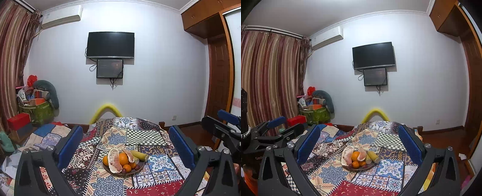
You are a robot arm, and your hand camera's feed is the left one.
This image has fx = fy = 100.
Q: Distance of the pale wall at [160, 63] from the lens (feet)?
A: 5.2
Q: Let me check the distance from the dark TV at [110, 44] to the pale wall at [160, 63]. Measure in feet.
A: 2.8
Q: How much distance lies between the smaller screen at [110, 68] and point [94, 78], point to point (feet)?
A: 1.0
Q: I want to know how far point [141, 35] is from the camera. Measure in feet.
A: 4.9
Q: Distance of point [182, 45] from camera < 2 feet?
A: no
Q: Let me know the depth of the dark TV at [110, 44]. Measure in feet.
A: 4.7
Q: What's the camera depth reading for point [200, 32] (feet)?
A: 4.3
